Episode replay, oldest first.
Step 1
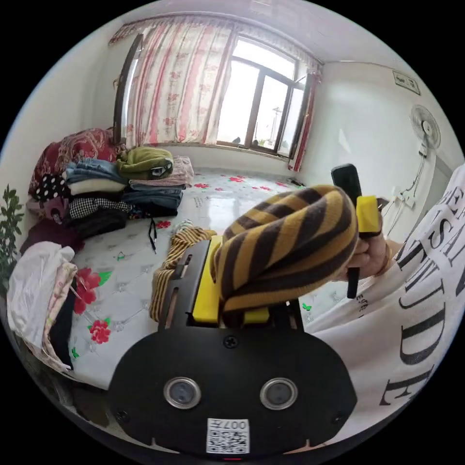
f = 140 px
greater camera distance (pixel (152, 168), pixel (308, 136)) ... pixel (308, 136)
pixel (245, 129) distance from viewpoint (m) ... 2.20
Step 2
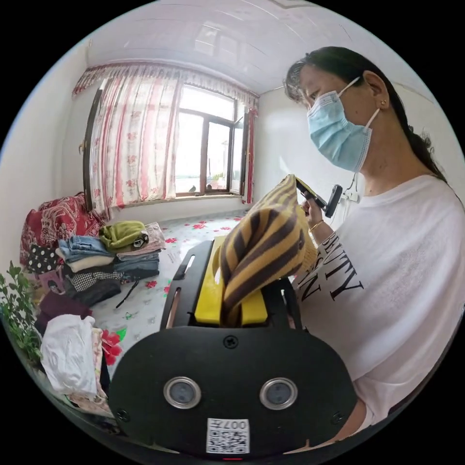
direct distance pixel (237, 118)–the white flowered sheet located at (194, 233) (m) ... 2.83
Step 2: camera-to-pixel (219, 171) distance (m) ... 3.02
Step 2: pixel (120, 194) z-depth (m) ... 1.68
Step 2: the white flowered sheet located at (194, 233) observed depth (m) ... 2.04
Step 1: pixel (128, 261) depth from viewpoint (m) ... 0.55
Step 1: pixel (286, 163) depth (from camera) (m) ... 2.60
